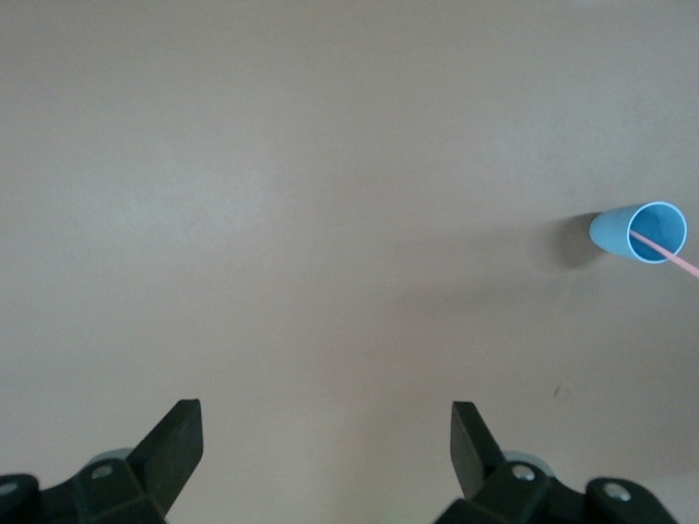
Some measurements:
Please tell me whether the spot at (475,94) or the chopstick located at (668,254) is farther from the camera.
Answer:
the spot at (475,94)
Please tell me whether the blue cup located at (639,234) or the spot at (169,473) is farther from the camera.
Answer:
the blue cup located at (639,234)
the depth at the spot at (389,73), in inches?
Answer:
about 23.4 inches
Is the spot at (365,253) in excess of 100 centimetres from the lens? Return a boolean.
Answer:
false
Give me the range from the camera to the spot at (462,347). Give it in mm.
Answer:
about 644 millimetres
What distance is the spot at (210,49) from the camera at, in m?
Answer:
about 0.581 metres
